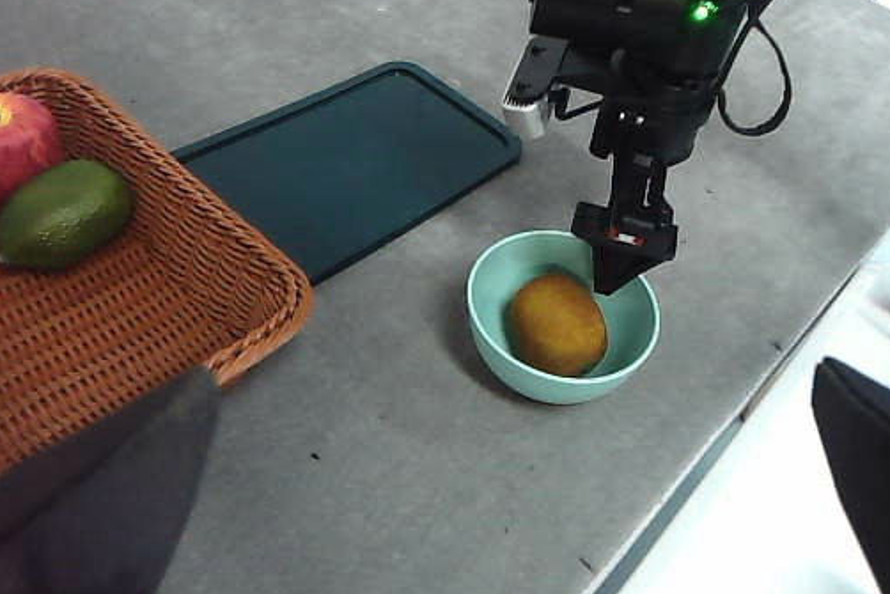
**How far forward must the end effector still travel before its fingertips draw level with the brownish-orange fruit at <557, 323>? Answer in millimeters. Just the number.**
328

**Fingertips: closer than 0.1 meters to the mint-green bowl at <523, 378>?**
no

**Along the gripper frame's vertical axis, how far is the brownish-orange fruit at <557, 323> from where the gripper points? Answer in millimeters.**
178 down

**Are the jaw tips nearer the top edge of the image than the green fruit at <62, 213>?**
no

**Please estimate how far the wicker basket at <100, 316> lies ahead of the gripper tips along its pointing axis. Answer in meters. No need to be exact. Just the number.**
0.32

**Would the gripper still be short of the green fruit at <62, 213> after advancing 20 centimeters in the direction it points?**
yes

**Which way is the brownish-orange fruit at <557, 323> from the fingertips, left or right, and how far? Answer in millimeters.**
23 to the right

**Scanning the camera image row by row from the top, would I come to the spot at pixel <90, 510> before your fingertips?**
no

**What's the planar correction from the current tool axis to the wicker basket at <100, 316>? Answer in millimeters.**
249 to the left and 167 down

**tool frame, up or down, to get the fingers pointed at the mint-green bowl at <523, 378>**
down

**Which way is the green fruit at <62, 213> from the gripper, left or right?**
left

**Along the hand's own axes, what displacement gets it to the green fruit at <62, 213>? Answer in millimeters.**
267 to the left, 107 down and 333 forward

